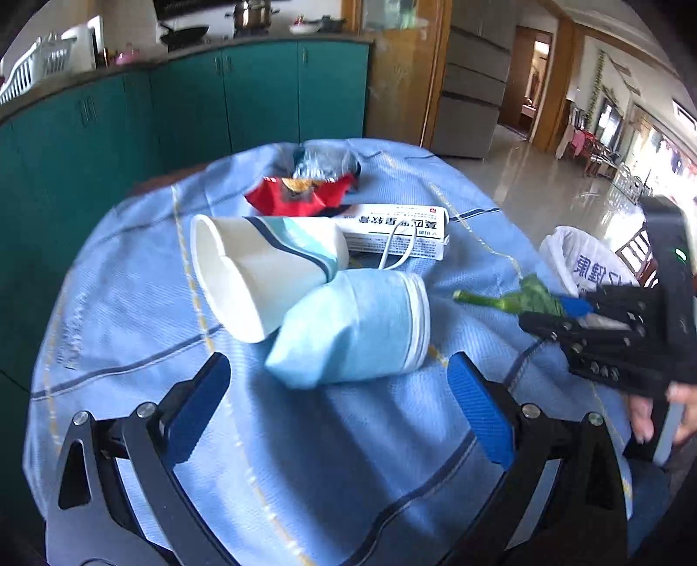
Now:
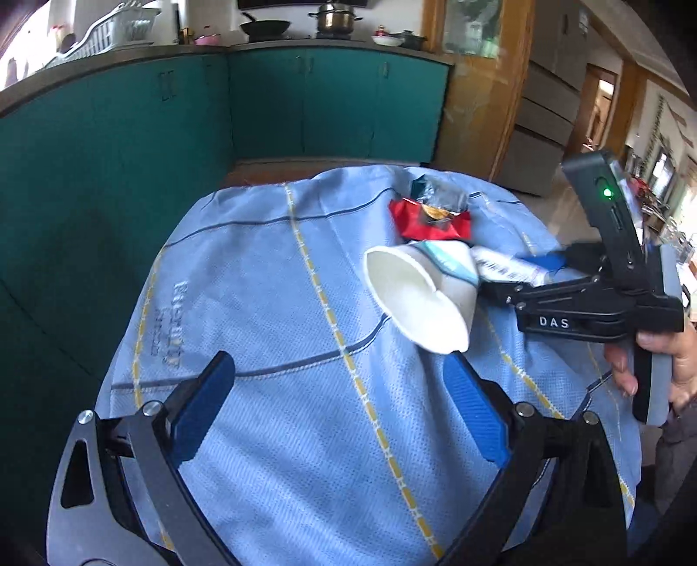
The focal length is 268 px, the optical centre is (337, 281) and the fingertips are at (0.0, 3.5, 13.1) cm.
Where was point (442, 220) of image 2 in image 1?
[307, 191]
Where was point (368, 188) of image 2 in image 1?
[252, 169]
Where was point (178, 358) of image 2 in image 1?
[76, 362]
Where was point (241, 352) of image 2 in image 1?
[122, 349]
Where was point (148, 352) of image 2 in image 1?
[55, 361]
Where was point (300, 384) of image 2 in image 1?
[166, 371]
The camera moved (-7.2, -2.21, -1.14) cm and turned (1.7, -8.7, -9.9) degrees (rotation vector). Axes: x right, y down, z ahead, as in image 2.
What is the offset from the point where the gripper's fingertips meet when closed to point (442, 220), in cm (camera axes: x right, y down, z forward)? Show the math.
Match in image 1: (307, 191)
Lens distortion: too large to triangulate
Depth by eye ≈ 26.8 cm
Right of the camera ≈ 11.3 cm
Down from the camera ≈ -6.6 cm
From the fingertips = (right, down, depth) − fingertips = (11.3, -6.6, 26.8) − (0.0, 3.5, 13.1) = (11.3, -10.1, 13.7) cm
Between the fingers? no
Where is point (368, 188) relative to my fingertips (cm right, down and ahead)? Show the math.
Match in image 1: (252, 169)
Lens distortion: too large to triangulate
Depth by eye ≈ 32.8 cm
Right of the camera ≈ 3.9 cm
Down from the camera ≈ -11.9 cm
From the fingertips = (right, down, depth) − fingertips = (3.9, -11.9, 32.8) − (0.0, 3.5, 13.1) = (3.9, -15.4, 19.7) cm
Between the fingers? no
